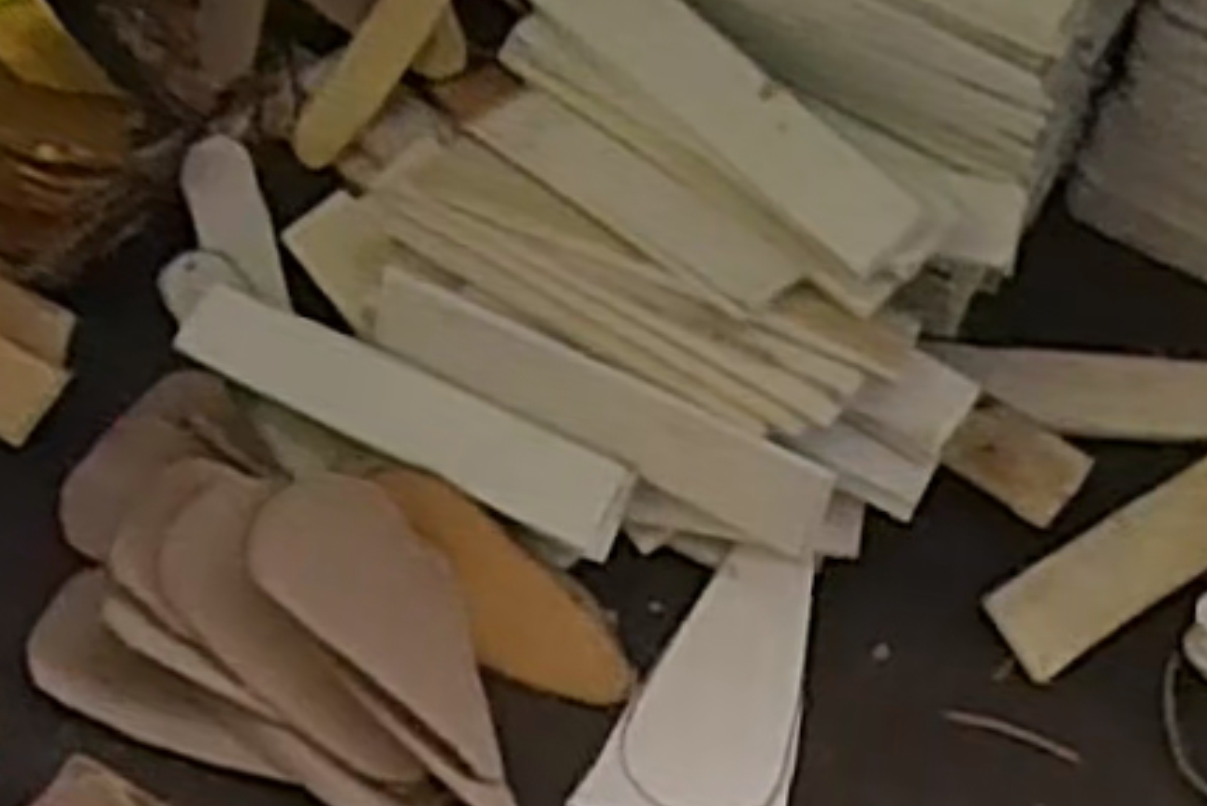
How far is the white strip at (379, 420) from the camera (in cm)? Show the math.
Endpoints: (190, 309), (619, 524)
Real size ≈ 10.4 cm
Size in the image = √((619 - 190)² + (524 - 309)²) = 480 px
Focal length ≈ 1770 px
Depth = focal length × real size / size in the image = 1770 × 10.4 / 480 = 38.4 cm
